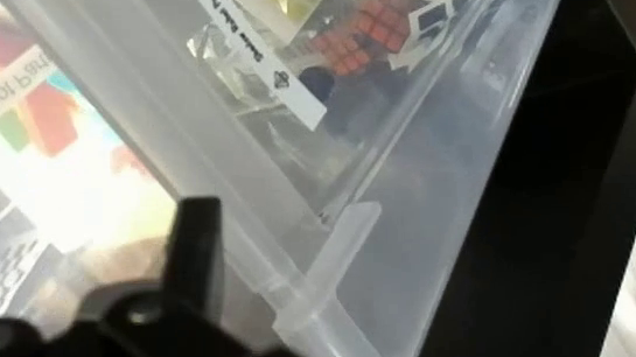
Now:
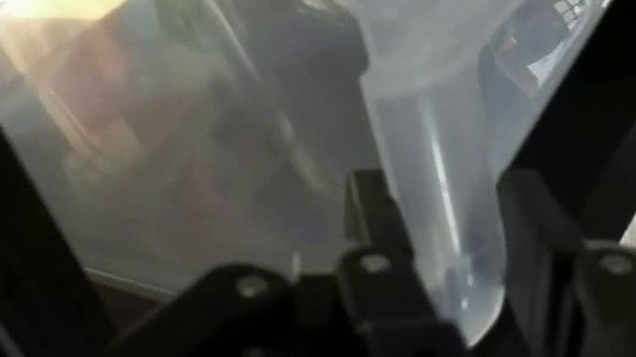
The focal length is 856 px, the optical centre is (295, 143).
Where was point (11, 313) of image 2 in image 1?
out of view
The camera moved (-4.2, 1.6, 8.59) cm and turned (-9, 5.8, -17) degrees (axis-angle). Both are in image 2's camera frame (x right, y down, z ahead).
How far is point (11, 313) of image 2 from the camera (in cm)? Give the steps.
In image 1: out of view, so can't triangulate
Depth by eye ≈ 13.1 cm
